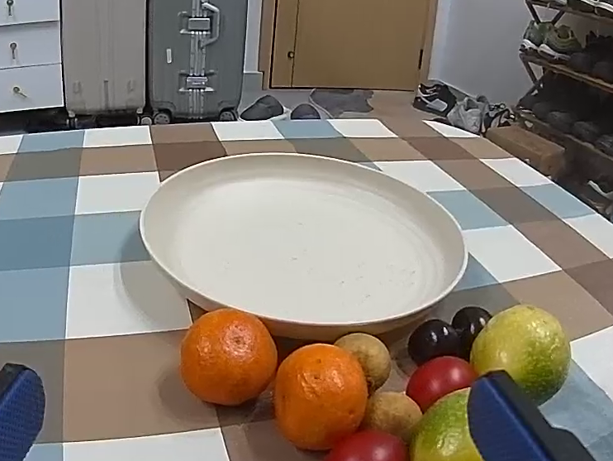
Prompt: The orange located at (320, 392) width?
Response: The orange located at (320, 392): about 0.035 m.

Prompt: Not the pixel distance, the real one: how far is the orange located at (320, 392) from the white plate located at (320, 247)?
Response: It's about 0.153 m.

